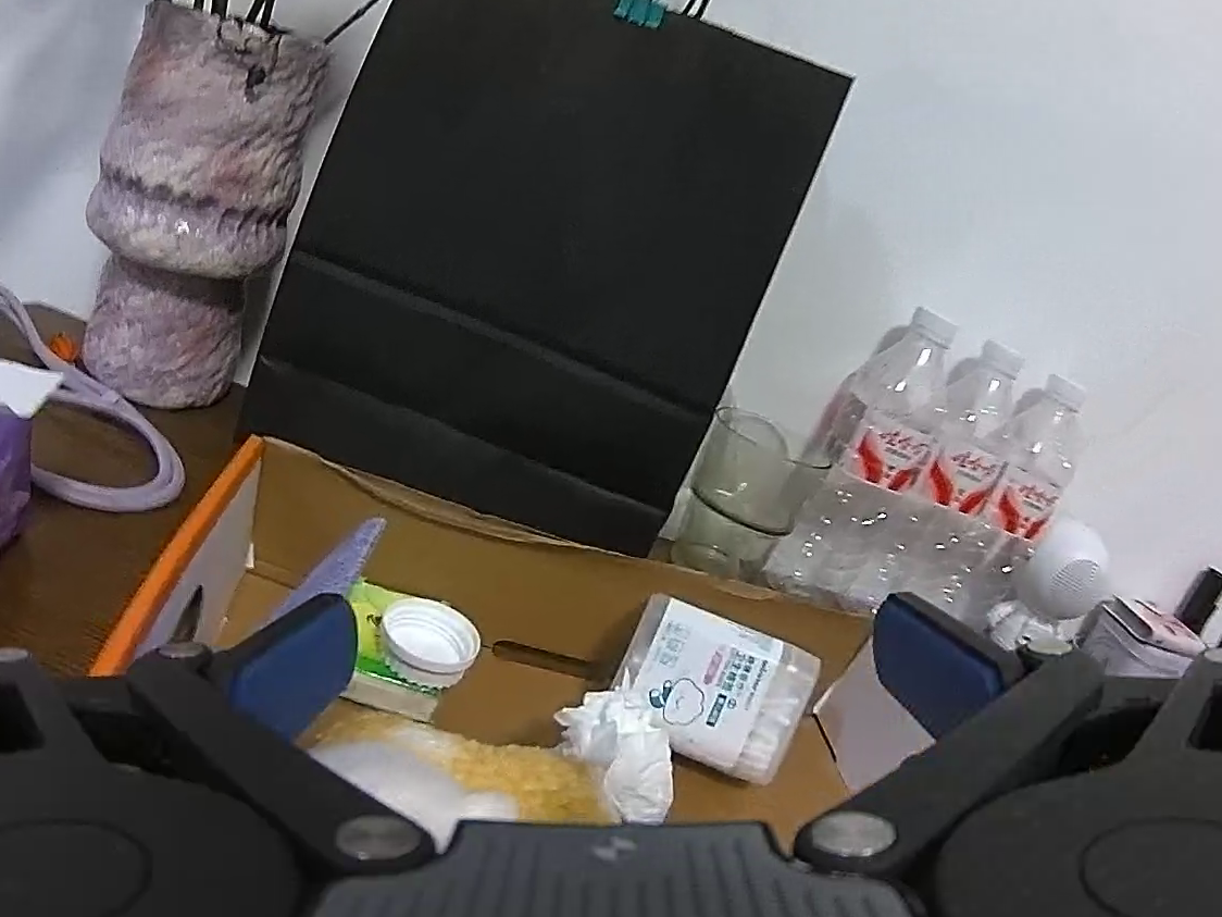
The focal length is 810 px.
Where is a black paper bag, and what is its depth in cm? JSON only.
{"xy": [545, 257], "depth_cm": 42.8}
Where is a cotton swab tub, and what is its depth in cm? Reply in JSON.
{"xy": [719, 686], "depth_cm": 33.6}
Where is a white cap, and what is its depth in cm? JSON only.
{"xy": [427, 636], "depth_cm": 31.0}
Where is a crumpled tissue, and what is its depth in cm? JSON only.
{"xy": [627, 745], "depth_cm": 26.6}
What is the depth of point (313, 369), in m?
0.436
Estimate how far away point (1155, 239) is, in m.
0.533
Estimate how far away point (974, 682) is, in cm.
10.2
